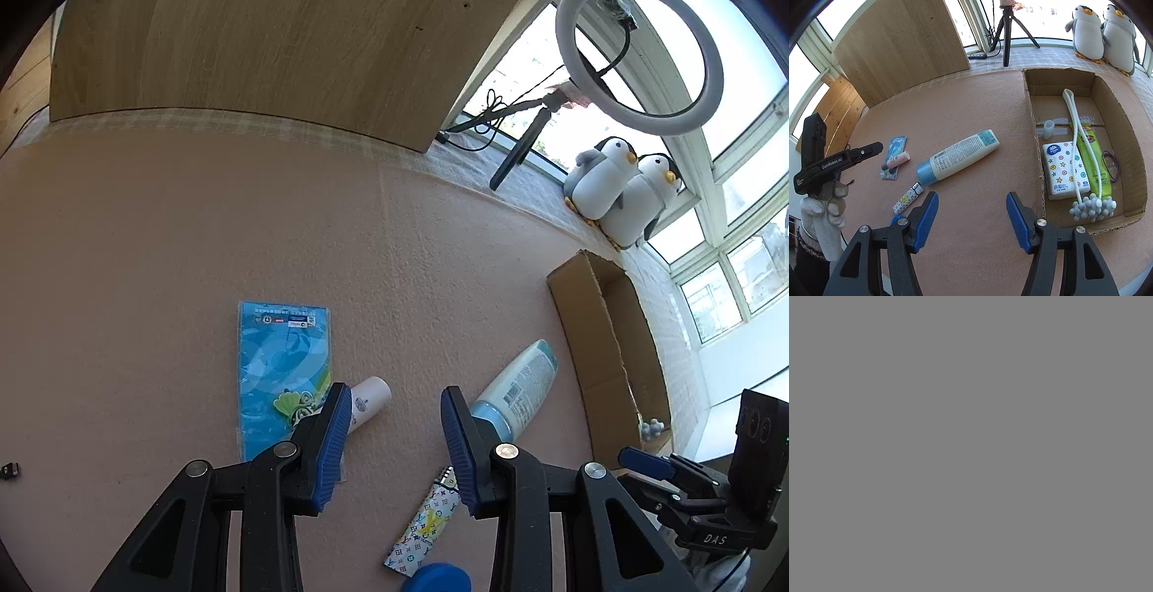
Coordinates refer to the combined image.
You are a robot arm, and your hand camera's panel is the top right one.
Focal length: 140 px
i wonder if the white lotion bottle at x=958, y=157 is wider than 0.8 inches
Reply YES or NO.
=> YES.
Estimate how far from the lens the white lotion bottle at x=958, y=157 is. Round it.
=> About 8 inches.
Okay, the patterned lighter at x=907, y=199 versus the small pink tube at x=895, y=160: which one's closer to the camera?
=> The patterned lighter.
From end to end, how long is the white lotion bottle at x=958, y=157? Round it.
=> About 6 inches.
